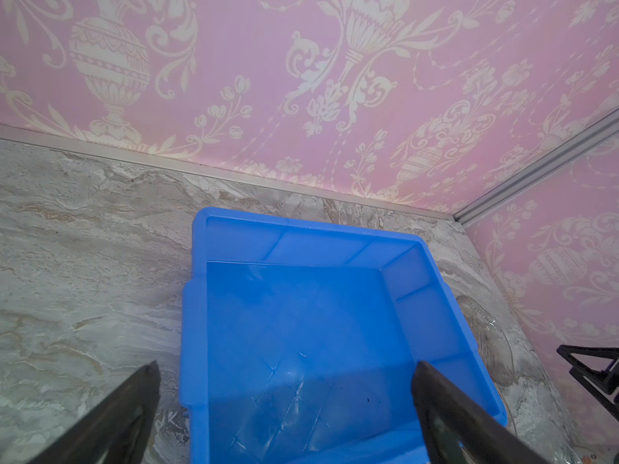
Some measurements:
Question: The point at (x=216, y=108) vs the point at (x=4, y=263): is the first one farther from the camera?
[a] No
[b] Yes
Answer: b

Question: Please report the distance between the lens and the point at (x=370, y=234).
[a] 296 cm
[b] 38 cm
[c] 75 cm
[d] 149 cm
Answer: b

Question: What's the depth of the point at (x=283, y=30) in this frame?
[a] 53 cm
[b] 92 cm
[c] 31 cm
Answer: c

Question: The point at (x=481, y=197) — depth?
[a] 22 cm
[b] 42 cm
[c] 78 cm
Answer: c

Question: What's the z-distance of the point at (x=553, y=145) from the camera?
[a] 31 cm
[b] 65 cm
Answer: b

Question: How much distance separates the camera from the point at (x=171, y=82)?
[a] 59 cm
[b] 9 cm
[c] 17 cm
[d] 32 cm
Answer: d

